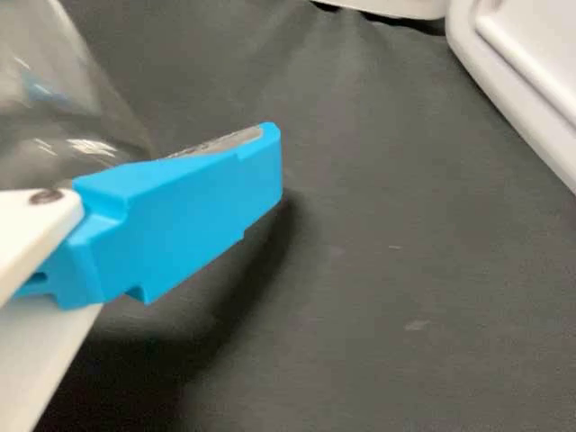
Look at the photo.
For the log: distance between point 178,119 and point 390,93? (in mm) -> 148
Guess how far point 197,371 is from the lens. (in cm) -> 15.1
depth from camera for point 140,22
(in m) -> 0.291
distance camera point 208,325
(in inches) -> 6.4
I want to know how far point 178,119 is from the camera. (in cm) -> 23.4
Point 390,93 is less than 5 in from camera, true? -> no
